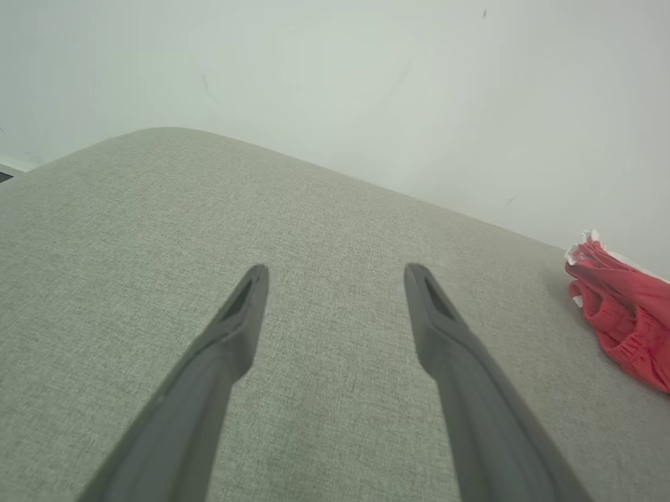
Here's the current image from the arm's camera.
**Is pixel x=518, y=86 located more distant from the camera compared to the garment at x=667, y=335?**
yes

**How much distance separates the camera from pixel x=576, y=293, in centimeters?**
I'd estimate 32 cm.

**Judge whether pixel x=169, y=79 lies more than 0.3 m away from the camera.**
yes

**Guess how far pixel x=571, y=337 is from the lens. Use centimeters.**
It's roughly 28 cm from the lens.

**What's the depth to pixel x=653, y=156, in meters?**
Roughly 0.56 m from the viewpoint.

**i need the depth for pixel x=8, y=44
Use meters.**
Close to 0.60 m.

